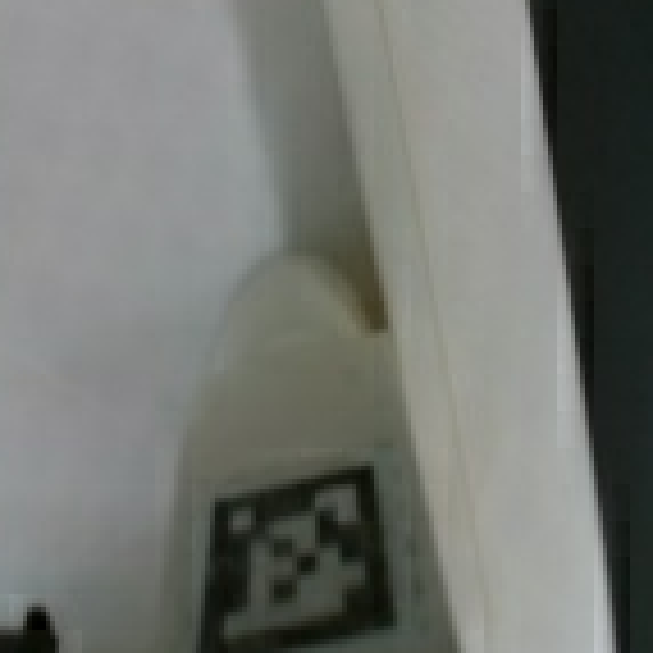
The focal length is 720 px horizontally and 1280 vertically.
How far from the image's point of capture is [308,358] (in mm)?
113

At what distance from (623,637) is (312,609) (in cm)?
11.1

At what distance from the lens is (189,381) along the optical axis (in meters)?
0.141

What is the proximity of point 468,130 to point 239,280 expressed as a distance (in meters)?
0.049

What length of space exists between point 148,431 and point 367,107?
62 mm

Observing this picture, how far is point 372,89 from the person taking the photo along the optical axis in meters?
0.106

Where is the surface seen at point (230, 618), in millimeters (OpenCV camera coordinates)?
(-10, 18, 78)

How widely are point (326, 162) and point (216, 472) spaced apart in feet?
0.167

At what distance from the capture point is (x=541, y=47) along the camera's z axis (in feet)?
0.449

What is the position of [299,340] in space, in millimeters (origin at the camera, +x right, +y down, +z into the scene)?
(-4, 1, 117)

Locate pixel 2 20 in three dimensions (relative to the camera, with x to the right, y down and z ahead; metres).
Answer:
(-0.057, -0.030, 0.126)

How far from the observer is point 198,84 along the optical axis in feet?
0.429

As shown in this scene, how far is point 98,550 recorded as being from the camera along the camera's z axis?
0.145 metres

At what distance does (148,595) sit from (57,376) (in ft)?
0.104

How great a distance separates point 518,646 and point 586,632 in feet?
0.039

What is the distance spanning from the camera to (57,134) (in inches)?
5.11

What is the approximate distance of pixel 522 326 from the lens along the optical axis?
11.5cm

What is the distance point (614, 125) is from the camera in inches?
5.56

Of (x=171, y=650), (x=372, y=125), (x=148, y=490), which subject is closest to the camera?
(x=171, y=650)

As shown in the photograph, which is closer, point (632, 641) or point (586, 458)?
point (586, 458)

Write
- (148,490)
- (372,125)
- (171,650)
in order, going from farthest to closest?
(148,490)
(372,125)
(171,650)

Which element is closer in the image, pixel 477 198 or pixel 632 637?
pixel 477 198

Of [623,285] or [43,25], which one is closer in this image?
[43,25]
